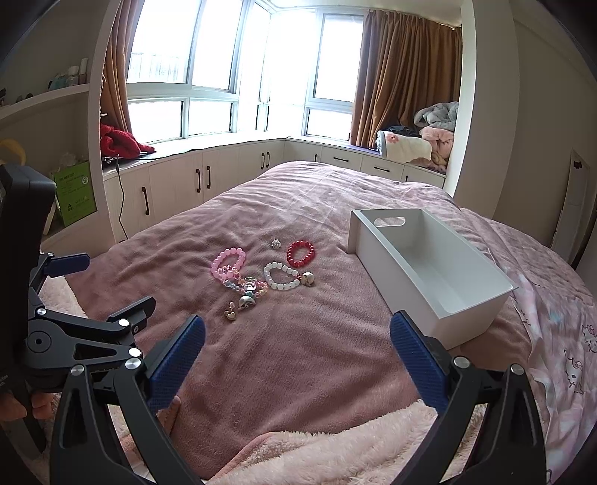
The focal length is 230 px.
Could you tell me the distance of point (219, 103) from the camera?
178.9cm

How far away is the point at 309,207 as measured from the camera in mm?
628

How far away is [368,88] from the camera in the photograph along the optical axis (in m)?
1.787

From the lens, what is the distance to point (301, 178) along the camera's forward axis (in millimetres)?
831

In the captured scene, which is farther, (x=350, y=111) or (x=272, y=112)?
(x=272, y=112)

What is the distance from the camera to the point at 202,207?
58.4 cm

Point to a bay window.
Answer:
(224, 67)

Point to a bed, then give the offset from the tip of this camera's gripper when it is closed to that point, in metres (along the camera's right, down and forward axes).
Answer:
[299, 209], offset (0.001, -0.139, 0.472)

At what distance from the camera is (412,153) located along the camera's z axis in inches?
61.12

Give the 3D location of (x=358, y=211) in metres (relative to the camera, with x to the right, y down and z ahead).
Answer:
(0.118, -0.071, 0.433)

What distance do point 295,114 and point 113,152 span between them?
2.162 meters

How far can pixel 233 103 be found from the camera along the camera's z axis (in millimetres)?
1946

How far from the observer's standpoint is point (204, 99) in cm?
156.3

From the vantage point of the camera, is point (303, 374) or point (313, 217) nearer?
point (303, 374)

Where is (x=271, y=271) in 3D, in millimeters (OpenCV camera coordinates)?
(-46, 41, 399)

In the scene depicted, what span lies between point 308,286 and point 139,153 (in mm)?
1005

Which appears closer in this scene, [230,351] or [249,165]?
[230,351]

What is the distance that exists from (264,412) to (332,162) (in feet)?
6.317

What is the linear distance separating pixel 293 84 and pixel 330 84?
0.448 m
